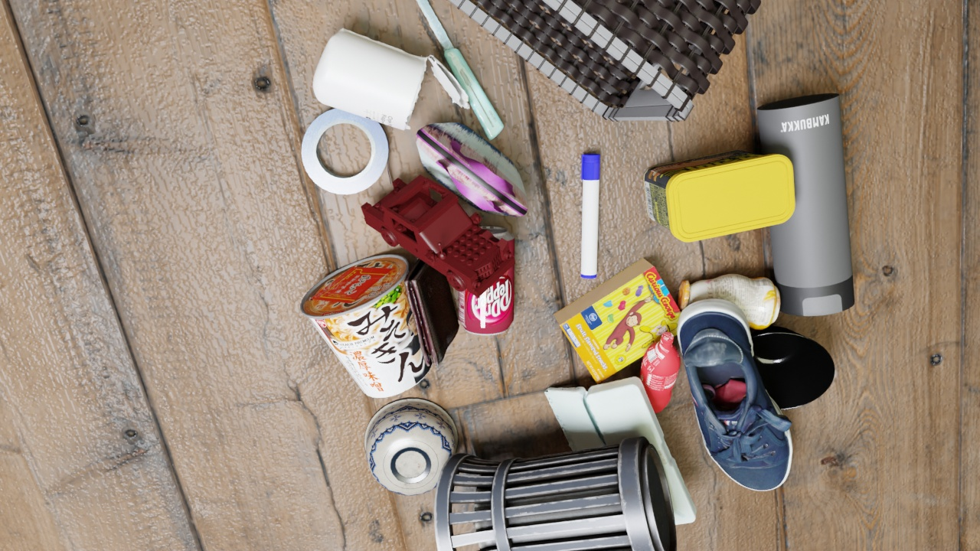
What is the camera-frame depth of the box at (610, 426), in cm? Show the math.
Edges: (614, 381), (676, 524)
Physical size across the line of sight ≈ 18.7 cm
Size in the image = √((676 − 614)² + (524 − 381)²) = 156 px
Focal length ≈ 700 px
Depth = focal length × physical size ÷ size in the image = 700 × 18.7 ÷ 156 = 83.9 cm
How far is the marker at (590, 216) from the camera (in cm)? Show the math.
Edges: (590, 152), (589, 279)
Physical size across the line of sight ≈ 14.4 cm
Size in the image = √((590 − 589)² + (279 − 152)²) = 127 px
Depth = focal length × physical size ÷ size in the image = 700 × 14.4 ÷ 127 = 79.4 cm
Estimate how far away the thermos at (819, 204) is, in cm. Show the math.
Edges: (797, 97), (819, 315)
Physical size across the line of sight ≈ 24.7 cm
Size in the image = √((819 − 797)² + (315 − 97)²) = 219 px
Depth = focal length × physical size ÷ size in the image = 700 × 24.7 ÷ 219 = 78.9 cm
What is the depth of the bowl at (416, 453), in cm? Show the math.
Edges: (410, 398), (410, 495)
Physical size across the line of sight ≈ 11.6 cm
Size in the image = 495 − 398 = 97 px
Depth = focal length × physical size ÷ size in the image = 700 × 11.6 ÷ 97 = 83.7 cm
